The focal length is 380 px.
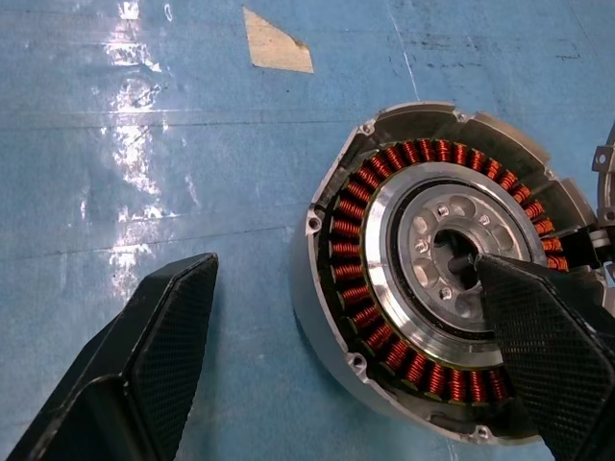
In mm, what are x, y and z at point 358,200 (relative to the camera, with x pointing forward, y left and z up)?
(105, -15, 8)

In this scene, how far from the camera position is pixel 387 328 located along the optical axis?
9.3cm

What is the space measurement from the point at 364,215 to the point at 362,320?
2.9cm

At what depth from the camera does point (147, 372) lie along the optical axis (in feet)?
0.200

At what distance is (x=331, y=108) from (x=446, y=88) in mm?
62

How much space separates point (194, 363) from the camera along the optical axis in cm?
8.1

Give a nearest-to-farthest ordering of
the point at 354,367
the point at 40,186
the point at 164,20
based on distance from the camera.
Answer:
the point at 354,367 < the point at 40,186 < the point at 164,20

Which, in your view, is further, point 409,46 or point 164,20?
point 409,46

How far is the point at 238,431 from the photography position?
0.104 metres

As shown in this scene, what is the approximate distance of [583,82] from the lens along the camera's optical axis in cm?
20.6

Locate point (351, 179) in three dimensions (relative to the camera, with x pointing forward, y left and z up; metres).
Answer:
(0.106, -0.013, 0.014)

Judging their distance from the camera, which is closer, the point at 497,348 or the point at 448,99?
the point at 497,348

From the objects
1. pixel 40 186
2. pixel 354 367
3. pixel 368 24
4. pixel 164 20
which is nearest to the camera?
pixel 354 367

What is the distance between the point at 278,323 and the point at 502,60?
17.6cm

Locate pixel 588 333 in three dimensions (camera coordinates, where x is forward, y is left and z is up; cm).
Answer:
(6.4, -4.8, -1.7)

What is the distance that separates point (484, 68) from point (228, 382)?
0.183m

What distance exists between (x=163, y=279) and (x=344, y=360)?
0.045 m

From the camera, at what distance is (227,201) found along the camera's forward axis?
0.125 metres

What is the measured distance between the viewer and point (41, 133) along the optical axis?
0.116 m

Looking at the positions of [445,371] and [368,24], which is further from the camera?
[368,24]

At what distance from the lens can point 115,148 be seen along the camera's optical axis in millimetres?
122

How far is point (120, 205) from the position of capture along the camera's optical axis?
116mm

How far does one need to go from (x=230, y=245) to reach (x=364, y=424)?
0.068 meters
